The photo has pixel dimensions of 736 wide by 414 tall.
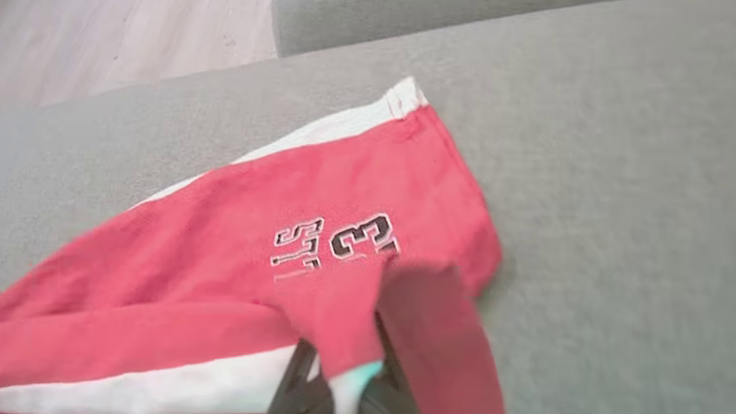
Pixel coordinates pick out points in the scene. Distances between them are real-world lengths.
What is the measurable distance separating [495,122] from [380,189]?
0.068 meters

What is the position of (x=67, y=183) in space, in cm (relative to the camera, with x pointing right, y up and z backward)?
(-22.5, 1.8, -34.2)

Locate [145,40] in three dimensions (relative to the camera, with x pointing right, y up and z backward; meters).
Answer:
(-0.557, 0.416, -1.204)

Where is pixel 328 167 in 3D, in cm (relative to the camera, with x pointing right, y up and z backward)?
(-2.2, 2.1, -26.1)

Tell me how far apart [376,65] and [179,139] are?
14.3cm

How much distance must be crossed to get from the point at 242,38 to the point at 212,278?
0.947m

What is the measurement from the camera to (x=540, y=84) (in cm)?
26.0

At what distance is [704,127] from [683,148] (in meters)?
0.015

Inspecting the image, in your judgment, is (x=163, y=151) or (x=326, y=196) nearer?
(x=326, y=196)

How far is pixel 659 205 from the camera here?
20.2cm

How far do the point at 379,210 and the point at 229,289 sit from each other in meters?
0.084

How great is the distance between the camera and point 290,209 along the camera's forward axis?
0.251 meters

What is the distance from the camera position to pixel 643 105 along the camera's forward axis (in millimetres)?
234

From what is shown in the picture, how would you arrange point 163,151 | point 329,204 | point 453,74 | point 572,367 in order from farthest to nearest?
point 163,151 > point 453,74 > point 329,204 > point 572,367

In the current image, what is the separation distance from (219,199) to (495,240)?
152 mm

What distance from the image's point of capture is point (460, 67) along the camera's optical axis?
0.944 ft

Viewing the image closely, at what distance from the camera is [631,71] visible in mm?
250

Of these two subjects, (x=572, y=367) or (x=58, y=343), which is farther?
(x=572, y=367)

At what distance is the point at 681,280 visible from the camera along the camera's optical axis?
0.183 metres

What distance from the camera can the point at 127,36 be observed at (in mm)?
1242

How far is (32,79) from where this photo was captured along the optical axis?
4.307 feet

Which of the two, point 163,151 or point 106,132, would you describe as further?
point 106,132

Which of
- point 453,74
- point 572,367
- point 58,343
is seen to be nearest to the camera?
point 58,343
